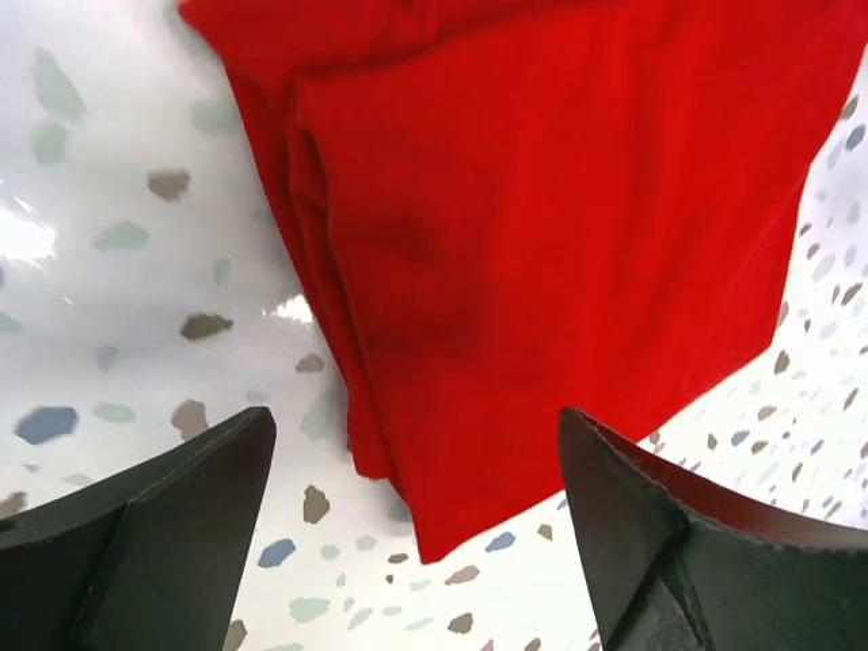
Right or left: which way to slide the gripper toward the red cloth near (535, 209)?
Right.
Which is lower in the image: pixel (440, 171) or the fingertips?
The fingertips.
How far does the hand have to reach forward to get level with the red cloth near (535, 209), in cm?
7.0 cm.
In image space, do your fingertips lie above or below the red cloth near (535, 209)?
Below.
